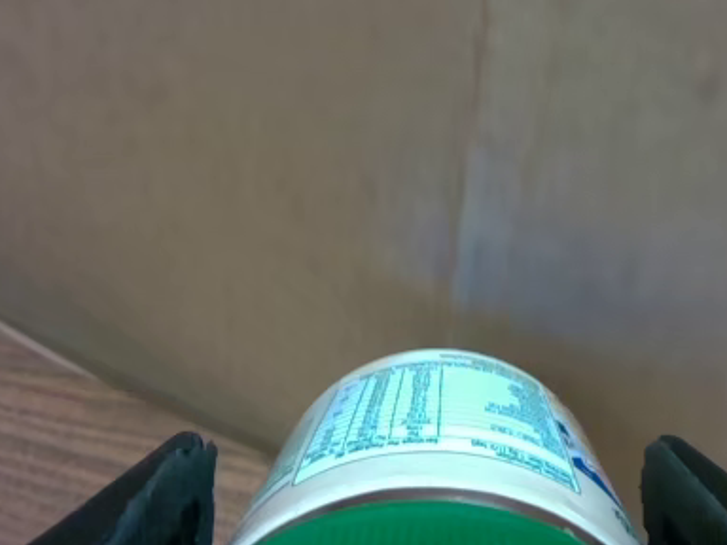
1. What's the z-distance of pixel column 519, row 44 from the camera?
Approximately 13.0 centimetres.
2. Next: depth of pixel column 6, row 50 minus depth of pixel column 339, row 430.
By about 13.9 centimetres.
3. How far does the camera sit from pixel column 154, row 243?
That's 25.3 centimetres.
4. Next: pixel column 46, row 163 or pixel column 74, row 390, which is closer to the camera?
Pretty sure it's pixel column 46, row 163.
